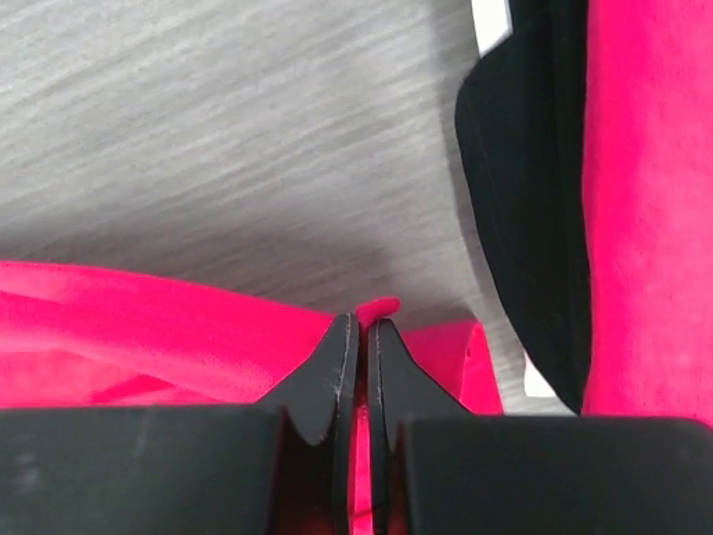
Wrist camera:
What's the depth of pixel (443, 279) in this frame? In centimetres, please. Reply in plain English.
Relative to the camera, pixel (443, 279) sits at a depth of 22.9cm.

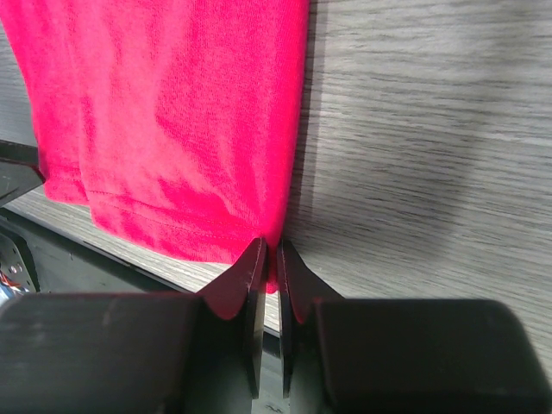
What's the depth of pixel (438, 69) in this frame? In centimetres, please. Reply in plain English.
Relative to the camera, pixel (438, 69) sits at a depth of 9.5cm.

